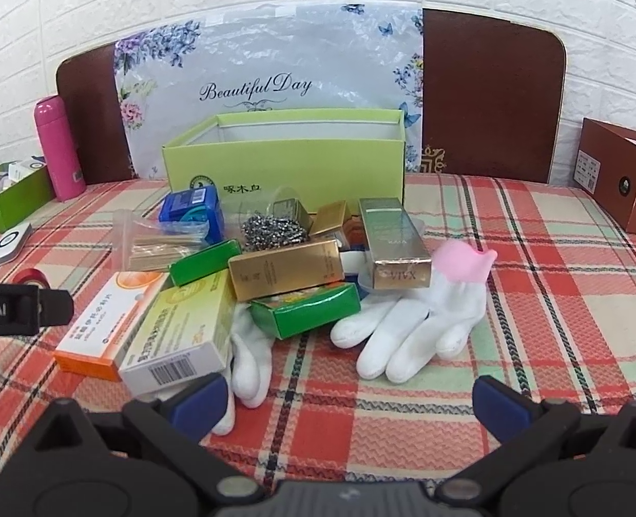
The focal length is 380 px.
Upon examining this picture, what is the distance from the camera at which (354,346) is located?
0.863 feet

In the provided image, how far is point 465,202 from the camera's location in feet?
1.435

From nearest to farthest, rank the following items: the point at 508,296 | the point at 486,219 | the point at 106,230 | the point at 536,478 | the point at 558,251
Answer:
the point at 536,478
the point at 508,296
the point at 558,251
the point at 486,219
the point at 106,230

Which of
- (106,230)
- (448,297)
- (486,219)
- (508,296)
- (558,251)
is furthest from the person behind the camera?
(106,230)

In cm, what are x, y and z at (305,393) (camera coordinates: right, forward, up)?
(-0.9, 23.1, -8.5)

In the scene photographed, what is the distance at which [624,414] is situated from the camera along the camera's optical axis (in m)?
0.062

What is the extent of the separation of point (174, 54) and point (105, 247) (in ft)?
1.022

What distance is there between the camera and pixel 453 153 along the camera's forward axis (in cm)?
52.0

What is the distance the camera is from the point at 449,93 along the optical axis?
0.476 m

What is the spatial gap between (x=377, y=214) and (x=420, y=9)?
1.079 feet

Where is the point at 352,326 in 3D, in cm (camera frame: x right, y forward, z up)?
(2.3, 24.6, -4.4)

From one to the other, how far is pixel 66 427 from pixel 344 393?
18.4cm

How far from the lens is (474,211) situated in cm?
42.0

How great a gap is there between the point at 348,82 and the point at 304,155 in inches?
7.14

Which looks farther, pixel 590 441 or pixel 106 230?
pixel 106 230

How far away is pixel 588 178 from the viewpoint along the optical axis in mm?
456

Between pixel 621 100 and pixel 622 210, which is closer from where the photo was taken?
pixel 622 210

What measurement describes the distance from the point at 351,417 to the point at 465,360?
3.63 inches

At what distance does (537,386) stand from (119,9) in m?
0.757

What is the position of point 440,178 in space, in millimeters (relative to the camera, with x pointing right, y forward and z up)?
(168, 503, 113)

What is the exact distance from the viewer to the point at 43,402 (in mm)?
221

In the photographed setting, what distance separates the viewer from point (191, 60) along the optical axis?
0.501 m
